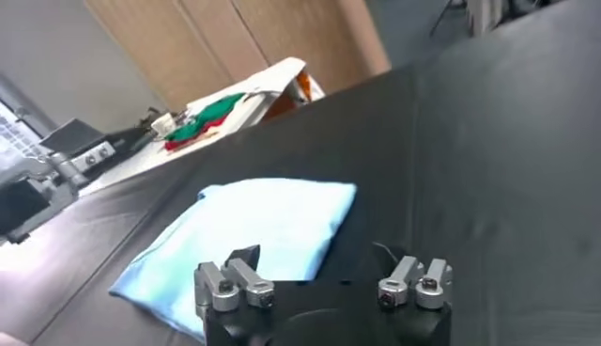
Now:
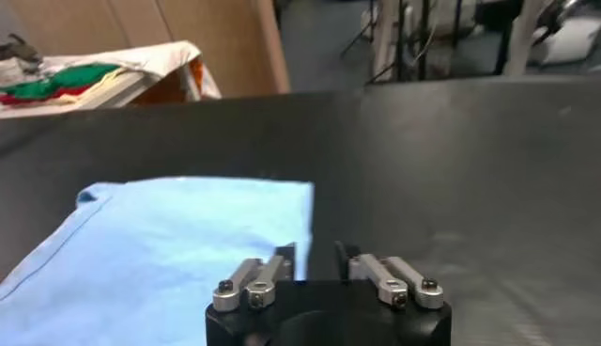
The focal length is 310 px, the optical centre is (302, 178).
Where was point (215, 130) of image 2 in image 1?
[372, 107]
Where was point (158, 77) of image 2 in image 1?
[277, 93]
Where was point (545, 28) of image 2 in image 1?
out of view
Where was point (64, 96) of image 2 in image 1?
[210, 129]
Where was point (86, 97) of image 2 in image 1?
[226, 125]
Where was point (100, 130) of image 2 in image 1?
[253, 143]
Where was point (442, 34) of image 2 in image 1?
out of view
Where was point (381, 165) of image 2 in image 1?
out of view
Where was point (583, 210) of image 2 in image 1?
out of view
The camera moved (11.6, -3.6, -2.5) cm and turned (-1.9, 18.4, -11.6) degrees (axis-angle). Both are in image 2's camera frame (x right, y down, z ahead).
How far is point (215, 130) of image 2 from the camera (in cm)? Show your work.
Match in image 1: (372, 107)
Lens distortion: small
With the camera's turn undone = (372, 107) rotated by (1.9, -18.4, 11.6) degrees = (286, 103)
Parallax in x = 286 - 215 = 71 px
Pixels from centre = 286 - 302 = -16 px
Depth = (focal length * move right - pixels from centre * move ahead) / parallax = (310 * 11.6 - (-16) * (-2.5)) / 71 = (3596 - 40) / 71 = 3556 / 71 = 50.1 cm
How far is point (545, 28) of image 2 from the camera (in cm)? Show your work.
Match in image 1: out of view, so can't triangulate
Depth ~ 145.6 cm
